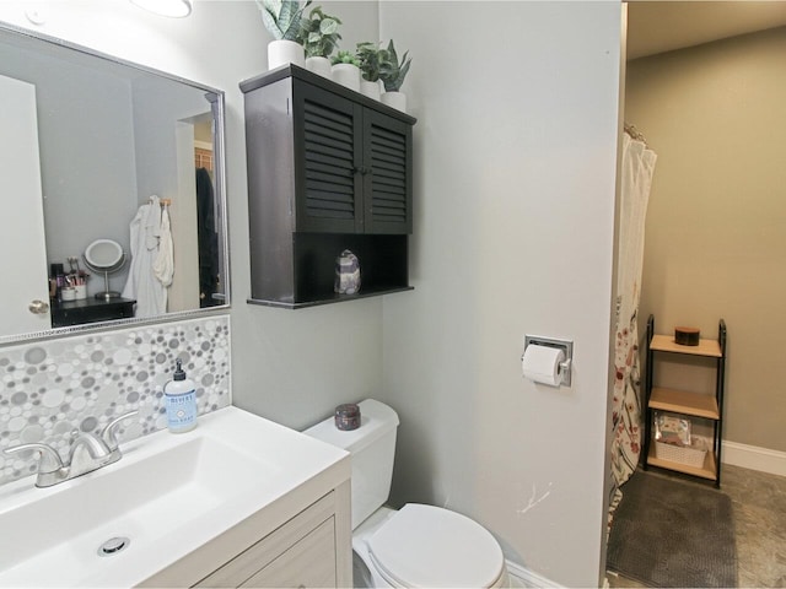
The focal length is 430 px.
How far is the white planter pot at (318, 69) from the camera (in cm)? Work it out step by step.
Edges: (305, 60), (331, 70)
Physical span ≈ 8.6 cm
Span in pixels = sqrt((331 - 305)^2 + (70 - 60)^2) = 28 px
Distance = focal length * physical span / span in pixels = 430 * 8.6 / 28 = 132.1 cm
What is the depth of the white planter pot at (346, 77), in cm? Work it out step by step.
Edges: (331, 77), (361, 77)
Physical span ≈ 9.7 cm
Span in pixels = 361 - 331 = 30 px
Distance = focal length * physical span / span in pixels = 430 * 9.7 / 30 = 139.0 cm
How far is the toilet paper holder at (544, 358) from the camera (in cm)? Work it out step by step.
Edges: (547, 337), (547, 386)
Physical span ≈ 16.7 cm
Span in pixels = 386 - 337 = 49 px
Distance = focal length * physical span / span in pixels = 430 * 16.7 / 49 = 146.6 cm
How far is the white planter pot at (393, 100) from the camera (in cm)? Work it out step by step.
Edges: (381, 95), (406, 106)
Physical span ≈ 10.4 cm
Span in pixels = sqrt((406 - 381)^2 + (106 - 95)^2) = 27 px
Distance = focal length * physical span / span in pixels = 430 * 10.4 / 27 = 165.6 cm
